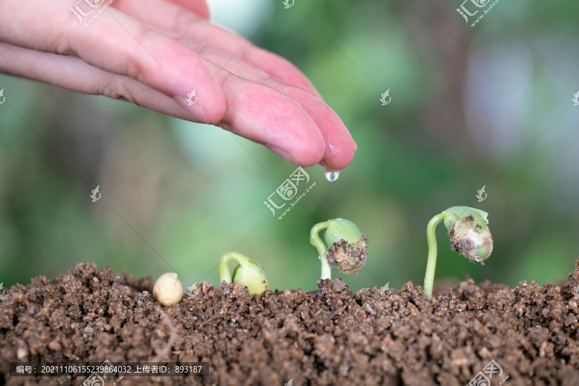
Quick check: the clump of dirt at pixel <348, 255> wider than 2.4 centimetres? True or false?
false

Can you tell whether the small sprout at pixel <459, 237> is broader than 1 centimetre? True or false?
true

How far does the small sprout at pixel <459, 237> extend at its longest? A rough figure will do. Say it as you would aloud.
three centimetres

